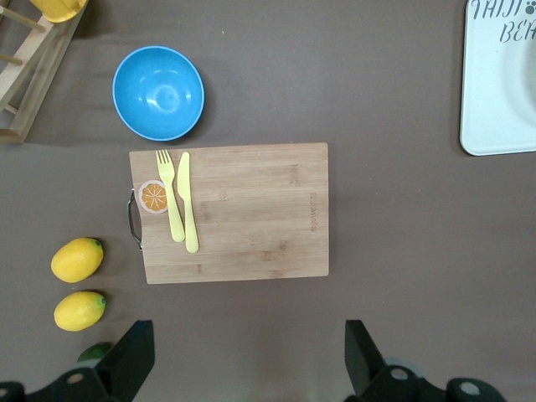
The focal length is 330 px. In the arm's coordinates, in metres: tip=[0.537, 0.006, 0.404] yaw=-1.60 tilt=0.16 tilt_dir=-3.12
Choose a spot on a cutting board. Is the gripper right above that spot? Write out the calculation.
Cutting board: at (261, 198)
Where the gripper would land: (262, 184)
Gap right in the image ≈ -0.001 m
Gap up in the image ≈ -0.025 m
Image right, in the arm's axes = (cos(yaw), sin(yaw)) = (cos(-1.60), sin(-1.60)) = (-0.029, -1.000)
Image up, in the arm's axes = (-sin(yaw), cos(yaw)) = (1.000, -0.029)
Move = gap right * image right + gap up * image up = -0.001 * (-0.029, -1.000) + (-0.025) * (1.000, -0.029) = (-0.025, 0.002) m
Target = tip + move = (0.537, 0.006) + (-0.025, 0.002) = (0.512, 0.008) m
Distance to move = sqrt((-0.025)^2 + 0.002^2) = 0.025 m
Lined up (within 0.02 m)? 0.025 >= 0.02, so no
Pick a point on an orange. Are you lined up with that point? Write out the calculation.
Orange: at (152, 194)
Where the gripper would land: (262, 184)
Gap right in the image ≈ -0.185 m
Gap up in the image ≈ -0.011 m
Image right, in the arm's axes = (cos(yaw), sin(yaw)) = (cos(-1.60), sin(-1.60)) = (-0.029, -1.000)
Image up, in the arm's axes = (-sin(yaw), cos(yaw)) = (1.000, -0.029)
Move = gap right * image right + gap up * image up = -0.185 * (-0.029, -1.000) + (-0.011) * (1.000, -0.029) = (-0.006, 0.185) m
Target = tip + move = (0.537, 0.006) + (-0.006, 0.185) = (0.531, 0.191) m
Distance to move = sqrt((-0.006)^2 + 0.185^2) = 0.185 m
Lined up (within 0.02 m)? 0.185 >= 0.02, so no
